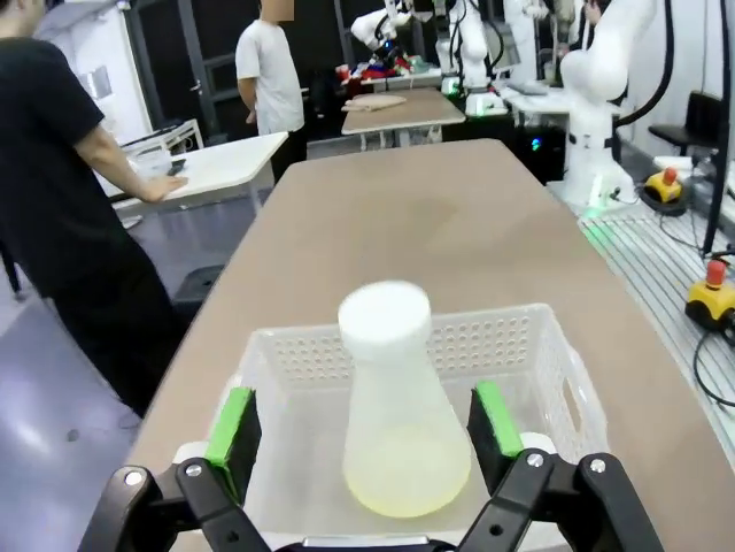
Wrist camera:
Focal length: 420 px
What's the depth to the white stopper? Measure in centimeters.
Answer: 22.0 cm.
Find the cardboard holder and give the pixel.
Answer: No cardboard holder in this image.
Locate the solutions and estimate the distance from the camera (centimeters).
Answer: <404, 476>, 24.9 cm
The surface at <631, 213> nearer to the lens than the surface at <600, 485>? Yes or no?
Answer: No.
Tell me the distance between the camera and the surface at <210, 84>. Measure in centimeters.
Answer: 462.9 cm.
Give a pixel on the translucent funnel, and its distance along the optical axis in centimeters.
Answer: Not in view.
Find the depth of the translucent conical flask. Measure in centimeters.
Answer: 23.1 cm.
